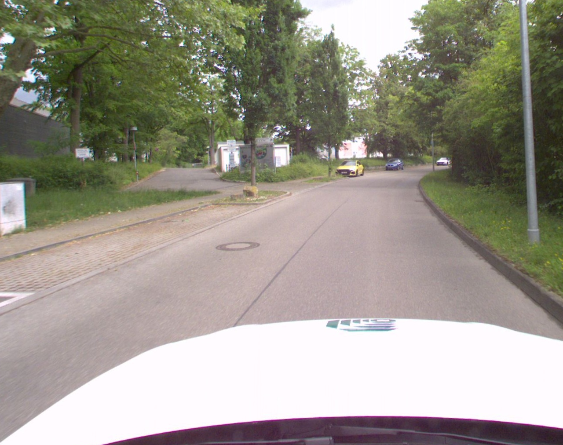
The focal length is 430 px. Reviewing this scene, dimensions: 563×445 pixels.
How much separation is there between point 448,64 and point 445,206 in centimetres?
1280

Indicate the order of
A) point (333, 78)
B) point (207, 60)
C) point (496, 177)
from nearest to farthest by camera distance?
point (207, 60) → point (496, 177) → point (333, 78)

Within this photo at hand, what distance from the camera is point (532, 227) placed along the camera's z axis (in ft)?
22.9

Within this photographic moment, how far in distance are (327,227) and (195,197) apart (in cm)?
1017

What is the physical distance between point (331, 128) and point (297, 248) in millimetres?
24420

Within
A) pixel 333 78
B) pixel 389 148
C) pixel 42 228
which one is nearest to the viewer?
pixel 42 228

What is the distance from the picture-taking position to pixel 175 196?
18342 mm

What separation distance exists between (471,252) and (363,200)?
9459mm

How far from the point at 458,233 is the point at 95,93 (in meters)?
32.7

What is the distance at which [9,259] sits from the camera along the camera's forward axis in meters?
7.89

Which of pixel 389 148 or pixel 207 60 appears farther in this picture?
pixel 389 148

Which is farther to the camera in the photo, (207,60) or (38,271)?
(207,60)

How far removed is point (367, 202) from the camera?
1557cm

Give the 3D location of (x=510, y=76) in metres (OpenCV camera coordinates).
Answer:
(5.24, -3.24, 8.69)

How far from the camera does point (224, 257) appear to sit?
288 inches

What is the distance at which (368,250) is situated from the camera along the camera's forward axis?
23.8ft

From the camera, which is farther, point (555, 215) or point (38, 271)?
point (555, 215)

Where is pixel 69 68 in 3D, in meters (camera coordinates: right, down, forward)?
(-12.81, -9.50, 27.97)

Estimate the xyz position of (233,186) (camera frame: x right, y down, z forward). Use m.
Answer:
(-2.69, -2.19, 26.43)

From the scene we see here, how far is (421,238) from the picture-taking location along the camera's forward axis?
8.04 m

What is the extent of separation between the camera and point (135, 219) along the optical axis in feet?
39.7

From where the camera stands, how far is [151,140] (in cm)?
5067

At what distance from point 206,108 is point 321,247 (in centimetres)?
6088
